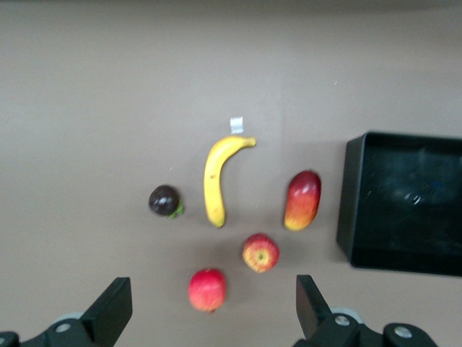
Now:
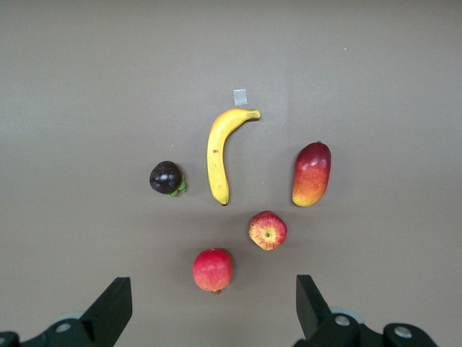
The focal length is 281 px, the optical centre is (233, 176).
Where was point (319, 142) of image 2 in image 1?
[310, 169]
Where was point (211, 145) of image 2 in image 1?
[209, 171]
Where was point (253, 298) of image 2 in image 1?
[245, 316]
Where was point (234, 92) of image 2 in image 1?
[231, 119]
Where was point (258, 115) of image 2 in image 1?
[254, 142]
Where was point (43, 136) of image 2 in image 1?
[45, 158]
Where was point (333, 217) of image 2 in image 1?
[323, 240]
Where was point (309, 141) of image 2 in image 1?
[301, 168]
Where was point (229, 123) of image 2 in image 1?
[226, 150]
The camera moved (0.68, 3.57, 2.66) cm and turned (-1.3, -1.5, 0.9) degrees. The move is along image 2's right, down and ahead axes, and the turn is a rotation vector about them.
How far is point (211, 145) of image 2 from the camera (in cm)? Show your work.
In image 1: (209, 171)
Lens distortion: small
Without the rotation = (209, 171) rotated by (1.3, 1.5, -0.9) degrees = (216, 165)
Parallax in y = 165 - 145 = 20 px
Pixels from centre = 165 - 176 = -11 px
Depth = (focal length * move down - pixels from centre * move ahead) / parallax = (281 * 3.57 - (-11) * 2.66) / 20 = (1003.17 - (-29.26)) / 20 = 1032.43 / 20 = 51.6 cm
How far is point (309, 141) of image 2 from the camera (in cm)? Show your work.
In image 1: (301, 168)
Lens distortion: small
Without the rotation = (301, 168) rotated by (1.3, 1.5, -0.9) degrees = (309, 160)
Parallax in y = 160 - 141 = 19 px
Pixels from centre = 160 - 176 = -16 px
Depth = (focal length * move down - pixels from centre * move ahead) / parallax = (281 * 3.57 - (-16) * 2.66) / 19 = (1003.17 - (-42.56)) / 19 = 1045.73 / 19 = 55.0 cm
